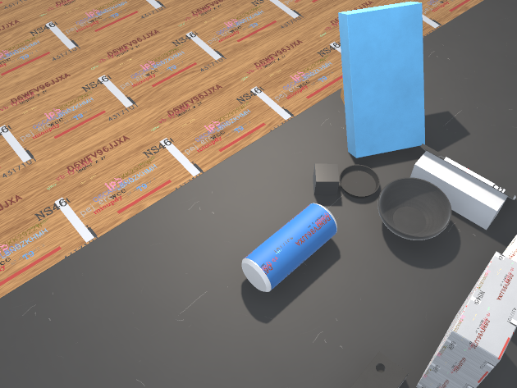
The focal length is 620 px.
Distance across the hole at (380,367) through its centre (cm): 1
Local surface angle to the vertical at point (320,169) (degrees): 90
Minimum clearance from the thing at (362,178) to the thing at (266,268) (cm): 7
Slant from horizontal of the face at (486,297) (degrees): 0
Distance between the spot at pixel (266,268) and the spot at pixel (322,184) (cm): 17
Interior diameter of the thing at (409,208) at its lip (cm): 10
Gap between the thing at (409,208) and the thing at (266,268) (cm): 6
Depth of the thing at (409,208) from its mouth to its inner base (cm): 3
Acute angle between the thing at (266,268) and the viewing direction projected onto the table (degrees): 44
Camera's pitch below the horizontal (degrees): 53
